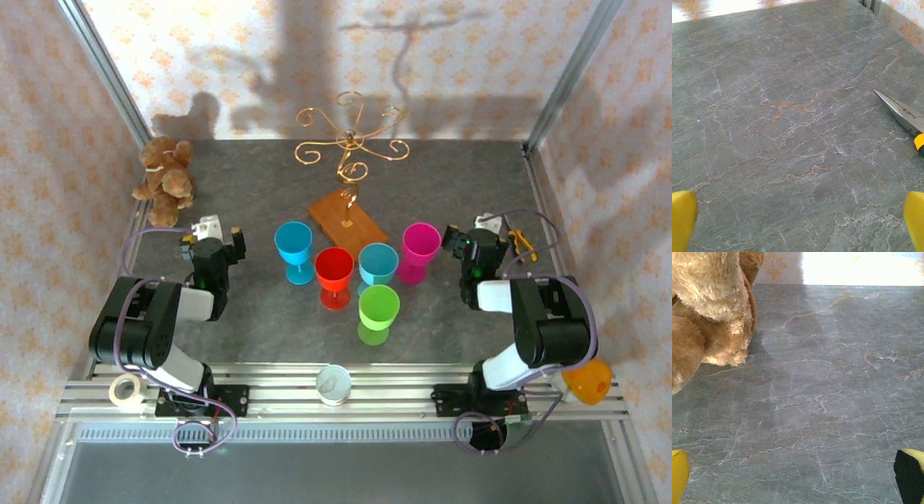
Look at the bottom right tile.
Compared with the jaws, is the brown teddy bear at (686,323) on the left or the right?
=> Left
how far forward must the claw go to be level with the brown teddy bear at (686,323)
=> 13.9 cm
